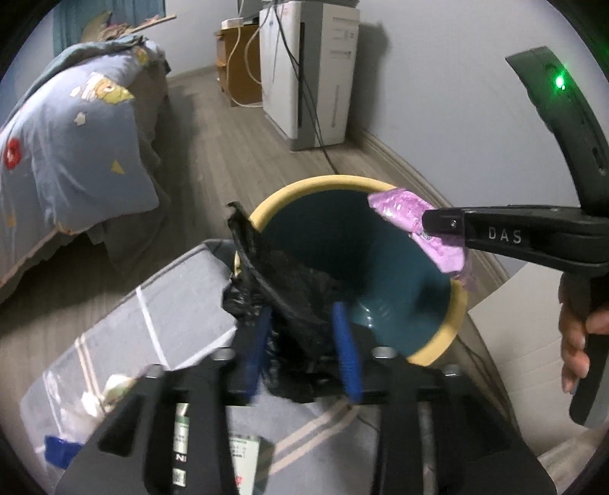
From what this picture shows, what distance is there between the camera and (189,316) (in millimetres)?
219

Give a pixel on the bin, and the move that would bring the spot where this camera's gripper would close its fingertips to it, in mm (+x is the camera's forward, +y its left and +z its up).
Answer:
[455,312], offset (67, -154, -28)

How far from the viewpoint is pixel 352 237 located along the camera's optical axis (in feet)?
1.232

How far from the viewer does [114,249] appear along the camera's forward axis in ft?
1.503

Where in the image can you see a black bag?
(282, 289)

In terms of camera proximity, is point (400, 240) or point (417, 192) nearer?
point (400, 240)

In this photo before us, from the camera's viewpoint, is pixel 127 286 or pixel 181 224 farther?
pixel 181 224

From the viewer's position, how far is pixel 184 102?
1.240m

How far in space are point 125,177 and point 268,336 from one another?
1.472ft

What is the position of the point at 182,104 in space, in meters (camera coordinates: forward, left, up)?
(1.222, 0.842, 1.013)

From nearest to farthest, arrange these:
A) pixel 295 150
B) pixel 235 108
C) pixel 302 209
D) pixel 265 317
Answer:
pixel 265 317 < pixel 302 209 < pixel 295 150 < pixel 235 108

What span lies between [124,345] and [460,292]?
0.380 m

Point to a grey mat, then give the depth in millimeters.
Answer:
(183,301), 228 millimeters

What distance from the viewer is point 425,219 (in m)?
0.148

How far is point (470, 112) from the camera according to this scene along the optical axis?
38.8 centimetres

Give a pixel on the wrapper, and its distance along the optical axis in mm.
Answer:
[404,209], 175 mm

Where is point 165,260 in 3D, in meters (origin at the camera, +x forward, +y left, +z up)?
(0.523, 0.357, -0.022)

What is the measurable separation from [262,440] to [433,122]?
74.8 cm

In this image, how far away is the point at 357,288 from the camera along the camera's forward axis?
17.83 inches

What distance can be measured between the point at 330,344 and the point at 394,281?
11.59 inches

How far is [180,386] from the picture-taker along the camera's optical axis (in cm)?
6.4
